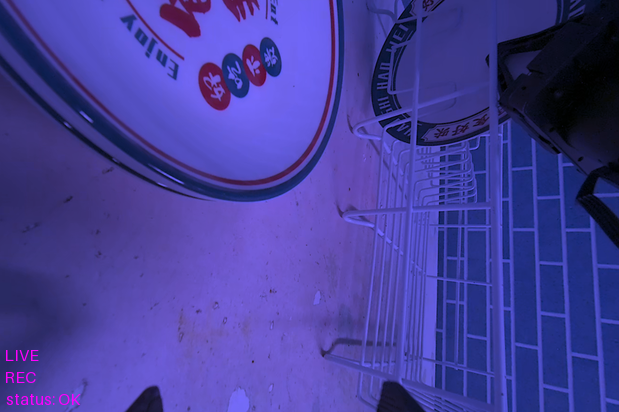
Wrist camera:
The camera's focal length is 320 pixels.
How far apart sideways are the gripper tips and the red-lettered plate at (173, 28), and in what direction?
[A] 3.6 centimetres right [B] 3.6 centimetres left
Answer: [B] 3.6 centimetres left
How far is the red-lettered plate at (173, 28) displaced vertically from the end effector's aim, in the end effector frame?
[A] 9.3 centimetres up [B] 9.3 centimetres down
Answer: [A] 9.3 centimetres up
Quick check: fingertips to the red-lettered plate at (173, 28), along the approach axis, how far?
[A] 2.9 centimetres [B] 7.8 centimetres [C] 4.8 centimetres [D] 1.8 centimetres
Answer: [B] 7.8 centimetres
